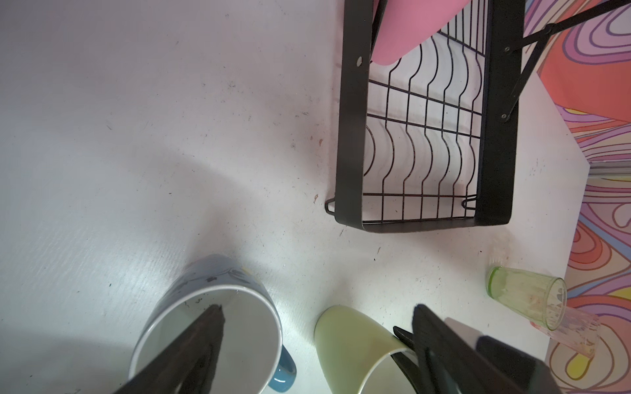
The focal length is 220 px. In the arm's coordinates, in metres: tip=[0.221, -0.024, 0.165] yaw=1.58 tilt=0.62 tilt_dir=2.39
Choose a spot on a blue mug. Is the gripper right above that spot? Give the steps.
Blue mug: at (219, 283)
Spot straight below the gripper: (249, 241)
Offset right in the image ~ -0.035 m
Offset up in the image ~ 0.001 m
Image right, in the arm's axes = (cos(yaw), sin(yaw)) = (cos(1.58), sin(1.58)) = (-0.009, 1.000)
Image up, in the arm's axes = (-sin(yaw), cos(yaw)) = (-1.000, -0.009)
Move = offset right * image right + offset up * image up = -0.035 * (-0.009, 1.000) + 0.001 * (-1.000, -0.009) = (-0.001, -0.035) m
Target = tip + move = (0.221, -0.024) + (-0.001, -0.035) = (0.220, -0.059) m
Length of the move = sqrt((-0.001)**2 + (-0.035)**2) = 0.035 m
Lined up (within 0.02 m)? 0.035 >= 0.02, so no
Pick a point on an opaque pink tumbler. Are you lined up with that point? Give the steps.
Opaque pink tumbler: at (409, 30)
Spot straight below the gripper: (249, 241)
Offset right in the image ~ 0.136 m
Offset up in the image ~ 0.194 m
Image right, in the arm's axes = (cos(yaw), sin(yaw)) = (cos(1.58), sin(1.58)) = (-0.009, 1.000)
Image up, in the arm's axes = (-sin(yaw), cos(yaw)) = (-1.000, -0.009)
Move = offset right * image right + offset up * image up = 0.136 * (-0.009, 1.000) + 0.194 * (-1.000, -0.009) = (-0.195, 0.134) m
Target = tip + move = (0.221, -0.024) + (-0.195, 0.134) = (0.026, 0.110) m
Length of the move = sqrt((-0.195)**2 + 0.134**2) = 0.237 m
Lined up (within 0.02 m)? 0.237 >= 0.02, so no
